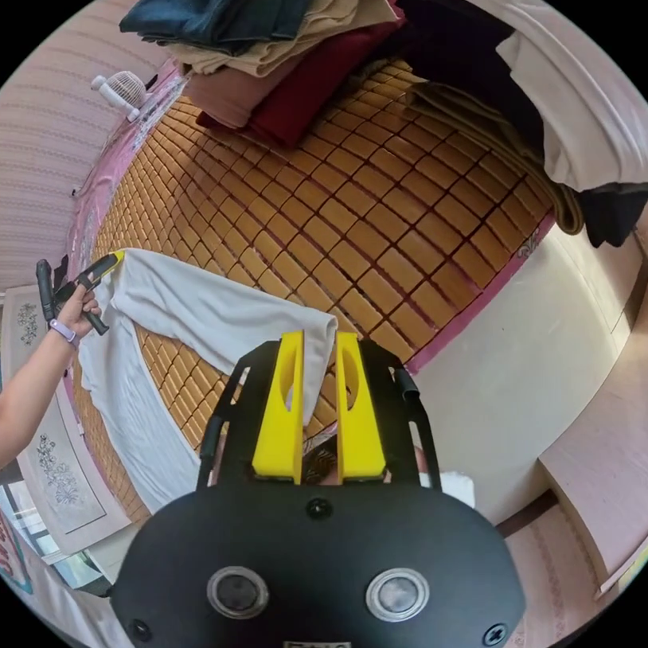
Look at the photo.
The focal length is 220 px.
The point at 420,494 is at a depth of 4.3 centimeters.
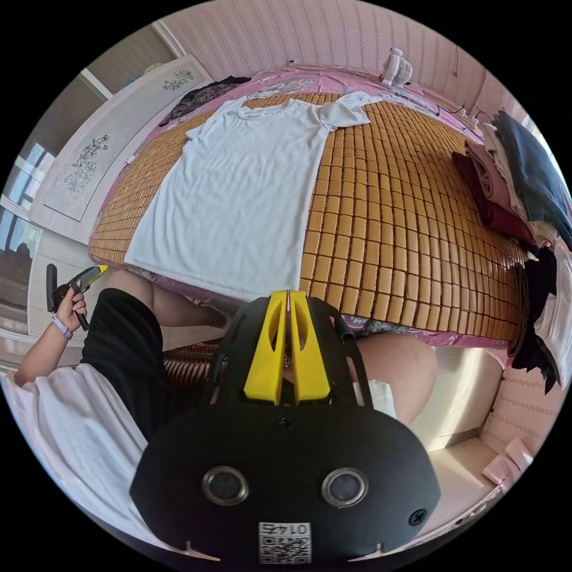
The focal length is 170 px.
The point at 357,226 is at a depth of 23.1 centimeters.
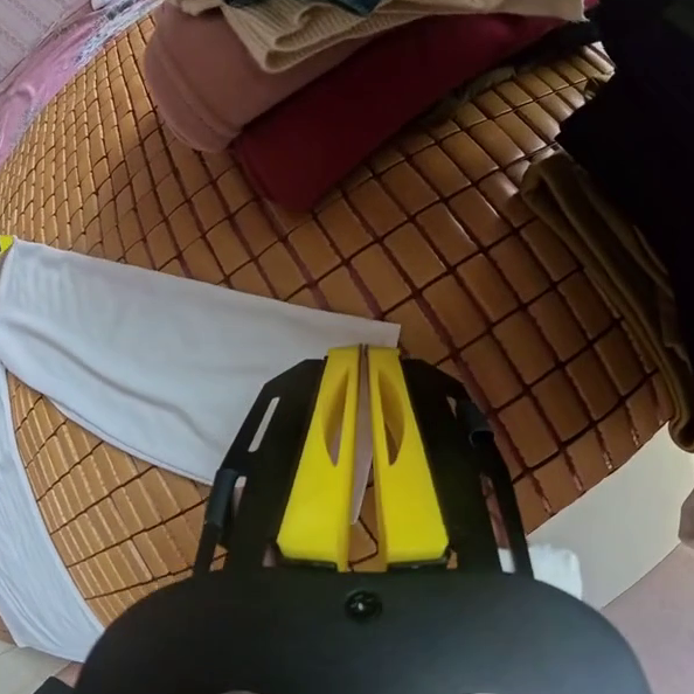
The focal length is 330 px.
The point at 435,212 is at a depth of 20.7 centimeters.
